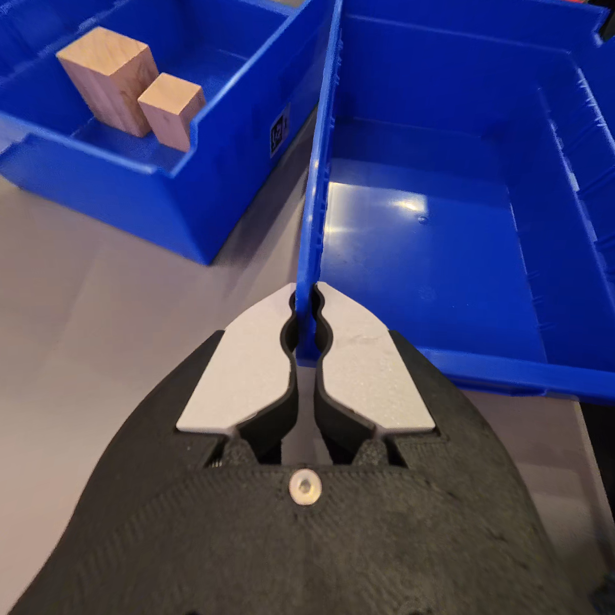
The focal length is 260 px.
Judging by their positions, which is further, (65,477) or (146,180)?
(65,477)

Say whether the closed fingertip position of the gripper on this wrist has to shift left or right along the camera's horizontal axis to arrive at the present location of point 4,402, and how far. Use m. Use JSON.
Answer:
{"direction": "left", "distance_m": 0.192}

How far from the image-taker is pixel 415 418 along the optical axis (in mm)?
65

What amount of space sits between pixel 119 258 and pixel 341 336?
0.20 metres

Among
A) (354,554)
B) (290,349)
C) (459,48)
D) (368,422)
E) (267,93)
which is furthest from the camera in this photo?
(459,48)

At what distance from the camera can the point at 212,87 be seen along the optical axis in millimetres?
284

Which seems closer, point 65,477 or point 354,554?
point 354,554

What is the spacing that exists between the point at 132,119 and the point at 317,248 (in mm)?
235

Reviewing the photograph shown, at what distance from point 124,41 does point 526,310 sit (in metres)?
0.41

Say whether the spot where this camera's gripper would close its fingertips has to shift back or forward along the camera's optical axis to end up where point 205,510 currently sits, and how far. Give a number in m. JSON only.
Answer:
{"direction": "back", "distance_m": 0.097}

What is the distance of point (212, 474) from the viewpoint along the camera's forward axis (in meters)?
0.05

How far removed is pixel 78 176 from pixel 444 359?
0.23 metres

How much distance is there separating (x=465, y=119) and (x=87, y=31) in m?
0.37

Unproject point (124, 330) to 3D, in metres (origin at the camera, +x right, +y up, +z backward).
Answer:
(-0.132, -0.017, -0.185)

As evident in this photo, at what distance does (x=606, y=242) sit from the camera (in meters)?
0.17

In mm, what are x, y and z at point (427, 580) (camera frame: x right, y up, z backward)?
(18, -41, -39)

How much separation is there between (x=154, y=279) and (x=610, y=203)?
0.33 m

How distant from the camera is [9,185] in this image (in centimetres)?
22.1

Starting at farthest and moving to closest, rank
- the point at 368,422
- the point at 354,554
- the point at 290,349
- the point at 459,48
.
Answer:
the point at 459,48
the point at 290,349
the point at 368,422
the point at 354,554

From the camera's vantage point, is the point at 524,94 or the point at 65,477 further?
the point at 524,94

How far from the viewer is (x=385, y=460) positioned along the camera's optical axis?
56 mm

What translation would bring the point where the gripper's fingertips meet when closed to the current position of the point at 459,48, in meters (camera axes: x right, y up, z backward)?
(0.135, 0.220, -0.087)

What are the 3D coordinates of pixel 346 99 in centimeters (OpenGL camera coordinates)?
(4.1, 21.9, -27.1)

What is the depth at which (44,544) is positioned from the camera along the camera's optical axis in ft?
0.46

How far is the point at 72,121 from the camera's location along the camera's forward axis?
0.788 ft

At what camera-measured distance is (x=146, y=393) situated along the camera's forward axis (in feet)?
0.56

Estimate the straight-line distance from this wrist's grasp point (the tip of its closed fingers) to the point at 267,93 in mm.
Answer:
144
